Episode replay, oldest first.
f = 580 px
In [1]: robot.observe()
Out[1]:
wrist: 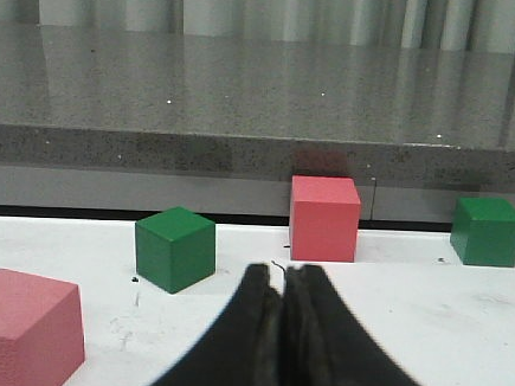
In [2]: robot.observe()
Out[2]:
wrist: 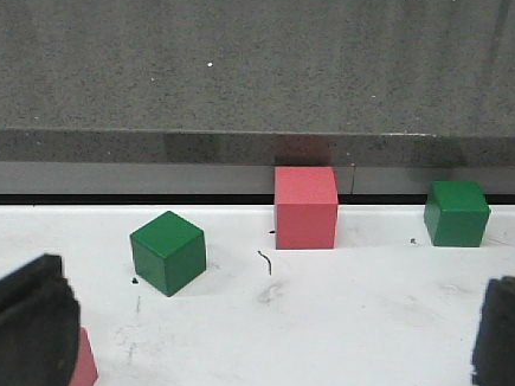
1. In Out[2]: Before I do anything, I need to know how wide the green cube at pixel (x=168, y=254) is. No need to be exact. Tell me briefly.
To grasp the green cube at pixel (x=168, y=254), the gripper must open about 3 inches.
